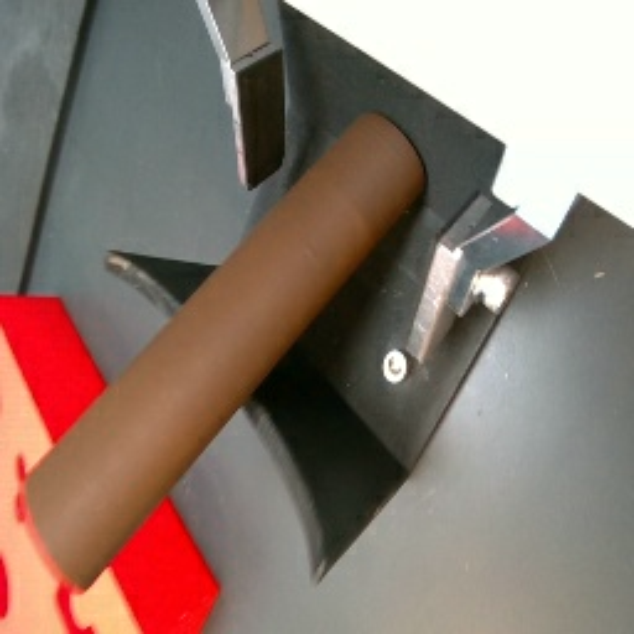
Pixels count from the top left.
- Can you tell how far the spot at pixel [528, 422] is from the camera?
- 5.5 inches.
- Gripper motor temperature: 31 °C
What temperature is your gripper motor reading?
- 31 °C
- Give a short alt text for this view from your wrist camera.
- Brown cylinder on a black cradle near gripper fingers
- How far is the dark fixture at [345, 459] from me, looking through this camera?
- 5.5 inches.
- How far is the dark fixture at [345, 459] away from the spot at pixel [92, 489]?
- 3.2 inches.
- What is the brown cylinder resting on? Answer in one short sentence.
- The brown cylinder is resting on a dark holder with curved edges.
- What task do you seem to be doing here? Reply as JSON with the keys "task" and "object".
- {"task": "picking up or placing", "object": "brown cylinder"}
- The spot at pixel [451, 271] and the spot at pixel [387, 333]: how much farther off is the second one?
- 2.2 inches.
